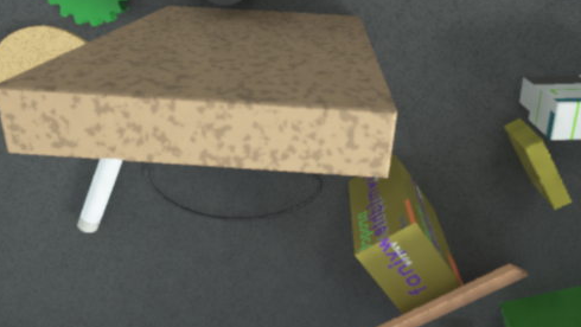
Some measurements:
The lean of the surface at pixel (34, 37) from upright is 90 deg.
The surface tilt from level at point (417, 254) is 0 deg.
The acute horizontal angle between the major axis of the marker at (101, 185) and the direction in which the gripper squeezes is 64 deg.
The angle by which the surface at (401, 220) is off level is 90 deg.
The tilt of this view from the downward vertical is 27 deg.
